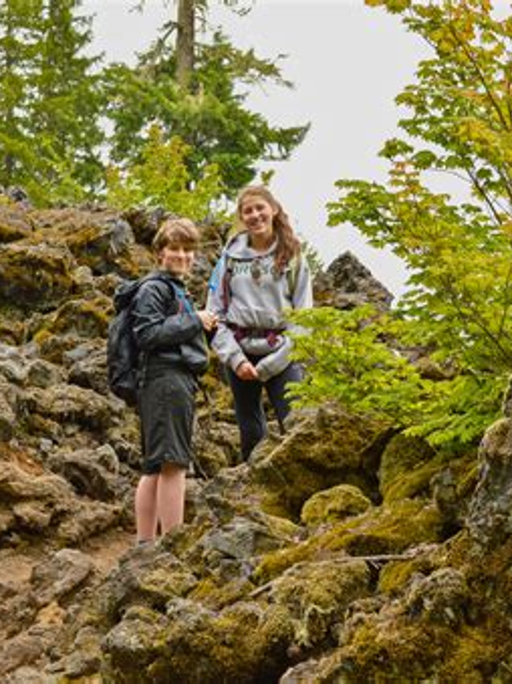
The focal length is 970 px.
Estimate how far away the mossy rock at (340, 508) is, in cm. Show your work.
Edges: (300, 517), (369, 497)
Real size ≈ 41.5 cm
Size in the image = √((369 − 300)² + (517 − 497)²) = 72 px
Depth = focal length × real size / size in the image = 970 × 41.5 / 72 = 559.1 cm
